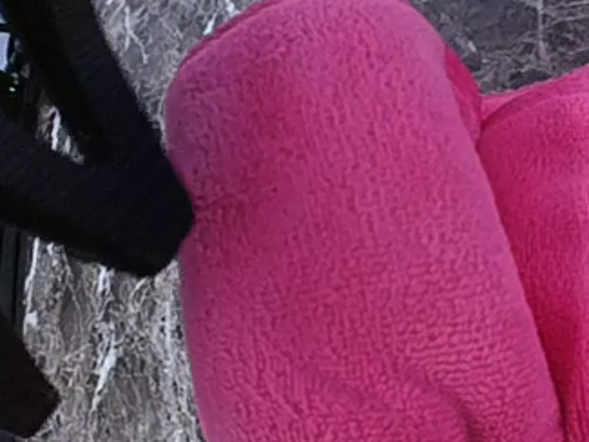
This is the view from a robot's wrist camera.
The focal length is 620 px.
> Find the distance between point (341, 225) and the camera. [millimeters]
Roughly 86 mm from the viewpoint.
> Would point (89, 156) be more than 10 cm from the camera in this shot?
no
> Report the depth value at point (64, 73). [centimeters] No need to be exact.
8 cm.
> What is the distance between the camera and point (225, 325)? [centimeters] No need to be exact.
9 cm from the camera.
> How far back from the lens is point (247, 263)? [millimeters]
88 mm from the camera.
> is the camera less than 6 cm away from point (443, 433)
no
